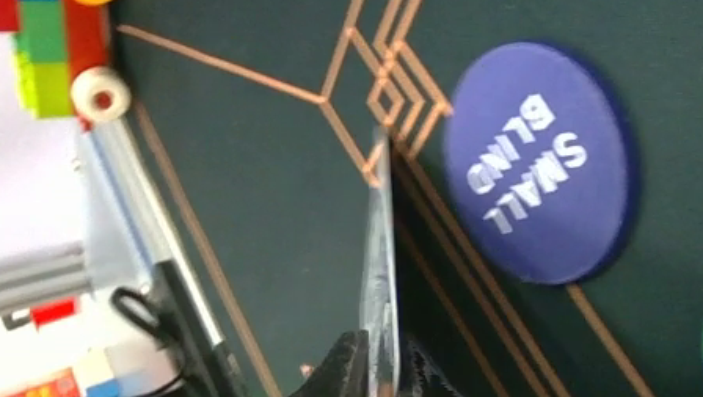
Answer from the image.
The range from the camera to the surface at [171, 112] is 33.6cm.
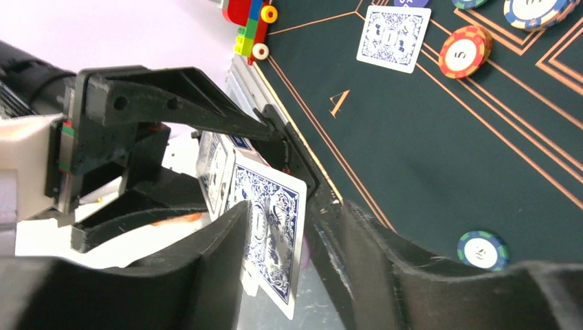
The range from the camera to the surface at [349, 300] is 40.3cm.
